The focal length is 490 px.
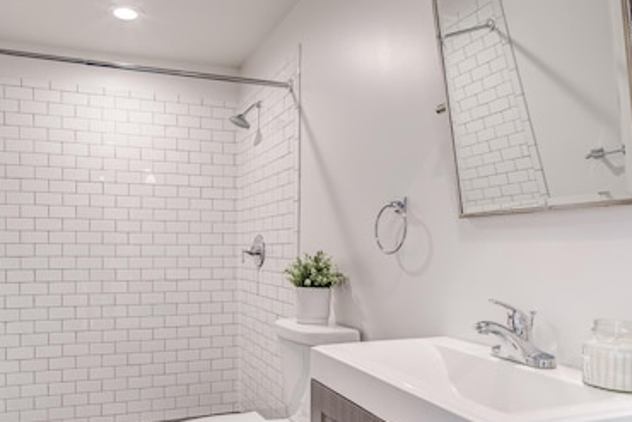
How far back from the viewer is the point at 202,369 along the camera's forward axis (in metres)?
3.31

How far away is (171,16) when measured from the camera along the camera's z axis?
2.80 m

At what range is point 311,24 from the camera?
2570mm

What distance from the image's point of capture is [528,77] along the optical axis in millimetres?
1339

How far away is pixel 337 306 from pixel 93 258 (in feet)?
5.92

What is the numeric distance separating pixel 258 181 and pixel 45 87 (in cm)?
150

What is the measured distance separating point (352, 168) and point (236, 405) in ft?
6.96

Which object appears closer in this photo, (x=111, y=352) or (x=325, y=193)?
(x=325, y=193)

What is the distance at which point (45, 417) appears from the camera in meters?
2.86

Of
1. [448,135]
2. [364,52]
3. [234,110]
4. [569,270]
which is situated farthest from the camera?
[234,110]

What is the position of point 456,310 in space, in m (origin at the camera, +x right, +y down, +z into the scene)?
(0.43, 0.32, 1.57)

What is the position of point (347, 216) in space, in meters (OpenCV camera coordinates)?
(0.13, 0.03, 2.19)

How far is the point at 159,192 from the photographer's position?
10.9 feet

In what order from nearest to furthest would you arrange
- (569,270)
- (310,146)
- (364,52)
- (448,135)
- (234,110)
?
(569,270) → (448,135) → (364,52) → (310,146) → (234,110)

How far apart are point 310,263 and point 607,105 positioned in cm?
127

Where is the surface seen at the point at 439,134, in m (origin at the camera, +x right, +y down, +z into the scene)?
(0.38, -0.24, 1.66)

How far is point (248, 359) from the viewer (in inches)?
128

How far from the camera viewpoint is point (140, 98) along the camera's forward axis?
3.31 metres

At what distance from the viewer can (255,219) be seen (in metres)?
3.23

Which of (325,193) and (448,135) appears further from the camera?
(325,193)

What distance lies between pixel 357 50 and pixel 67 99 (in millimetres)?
2027

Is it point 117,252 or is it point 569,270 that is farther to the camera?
point 117,252

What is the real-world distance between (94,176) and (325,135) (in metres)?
1.68
